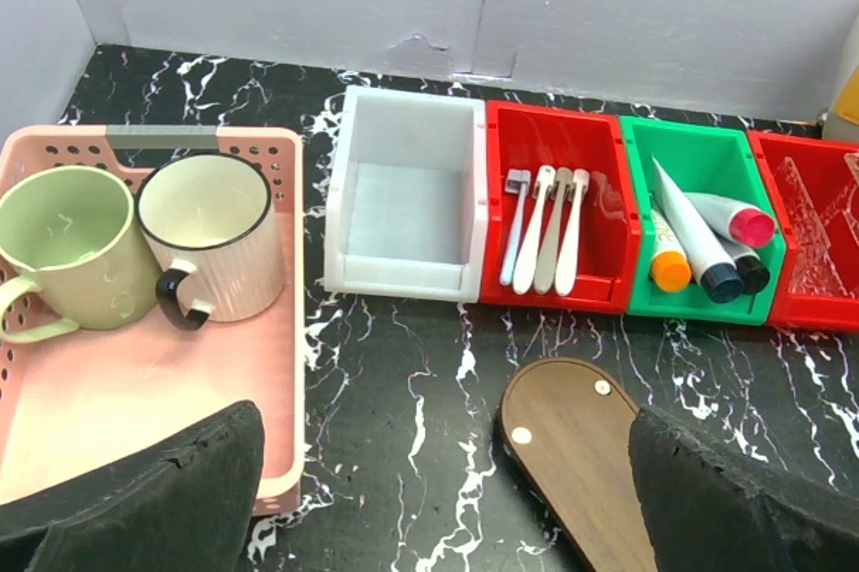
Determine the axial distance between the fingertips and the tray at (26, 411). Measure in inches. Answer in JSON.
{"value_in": 5.8}
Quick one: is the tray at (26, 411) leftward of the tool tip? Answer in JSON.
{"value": true}
